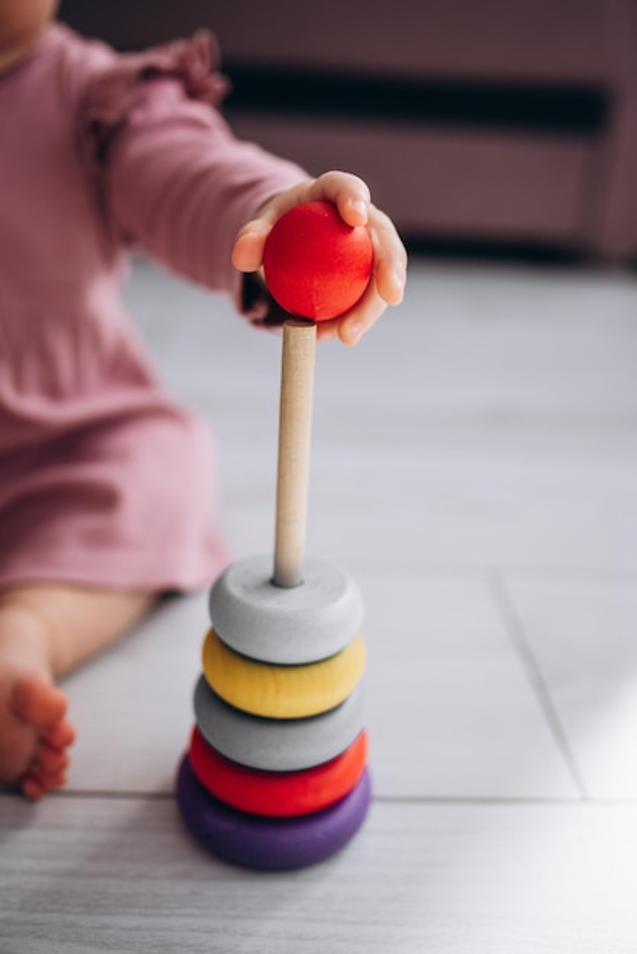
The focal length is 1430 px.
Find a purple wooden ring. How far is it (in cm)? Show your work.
Pixel: (268, 831)
Opposite edges: (183, 820), (355, 832)
Apparent size = √((355 - 183)² + (832 - 820)²) = 172 px
Real size ≈ 6.7 cm
Depth = focal length · real size / apparent size = 1430 · 6.7 / 172 = 55.7 cm
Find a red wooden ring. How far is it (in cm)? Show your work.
Pixel: (278, 784)
Opposite edges: (197, 777), (357, 781)
Apparent size = √((357 - 197)² + (781 - 777)²) = 160 px
Real size ≈ 6.2 cm
Depth = focal length · real size / apparent size = 1430 · 6.2 / 160 = 55.4 cm
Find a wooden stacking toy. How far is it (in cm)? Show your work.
Pixel: (287, 619)
Opposite edges: (264, 866), (319, 203)
Apparent size = √((319 - 264)² + (866 - 203)²) = 665 px
Real size ≈ 25.4 cm
Depth = focal length · real size / apparent size = 1430 · 25.4 / 665 = 54.6 cm
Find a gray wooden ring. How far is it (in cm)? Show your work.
Pixel: (278, 732)
Opposite edges: (200, 729), (355, 736)
Apparent size = √((355 - 200)² + (736 - 729)²) = 155 px
Real size ≈ 5.9 cm
Depth = focal length · real size / apparent size = 1430 · 5.9 / 155 = 54.4 cm
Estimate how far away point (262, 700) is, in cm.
53.9
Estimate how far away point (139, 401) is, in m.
0.754
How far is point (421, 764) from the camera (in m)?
0.622
